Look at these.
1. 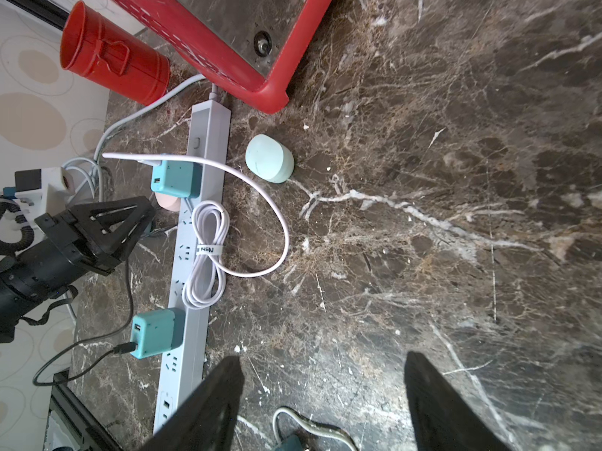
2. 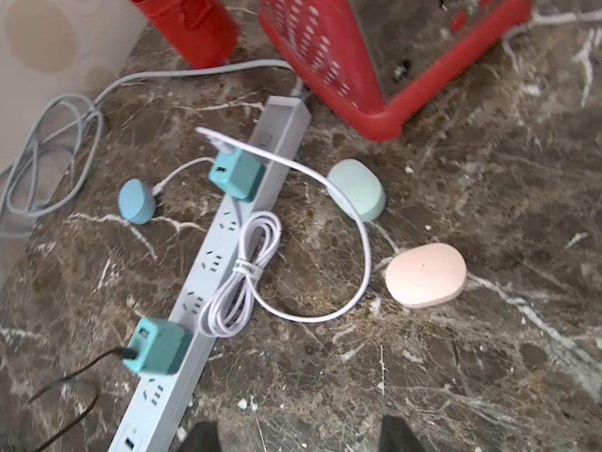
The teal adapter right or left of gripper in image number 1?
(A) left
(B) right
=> (A)
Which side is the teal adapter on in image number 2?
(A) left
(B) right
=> (A)
